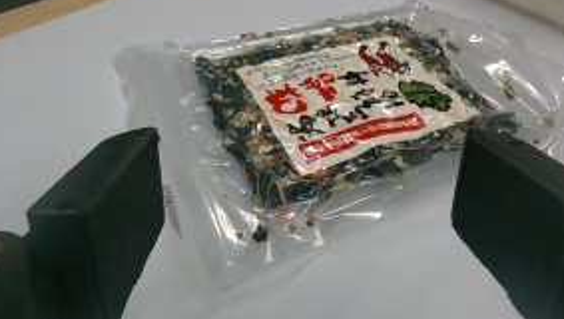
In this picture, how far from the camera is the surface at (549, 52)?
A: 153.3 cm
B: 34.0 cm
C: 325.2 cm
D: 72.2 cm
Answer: B: 34.0 cm
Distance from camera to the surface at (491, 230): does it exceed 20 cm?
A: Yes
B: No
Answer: B: No
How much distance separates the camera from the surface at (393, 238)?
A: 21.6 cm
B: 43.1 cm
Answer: A: 21.6 cm
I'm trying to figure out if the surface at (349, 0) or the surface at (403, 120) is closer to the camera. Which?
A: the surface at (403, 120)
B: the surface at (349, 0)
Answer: A: the surface at (403, 120)
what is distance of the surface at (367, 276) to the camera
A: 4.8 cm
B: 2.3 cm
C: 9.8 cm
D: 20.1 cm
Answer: D: 20.1 cm
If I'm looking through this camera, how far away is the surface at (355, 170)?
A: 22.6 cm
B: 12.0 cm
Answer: A: 22.6 cm
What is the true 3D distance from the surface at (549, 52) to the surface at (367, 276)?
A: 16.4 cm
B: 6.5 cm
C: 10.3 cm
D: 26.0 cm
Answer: D: 26.0 cm
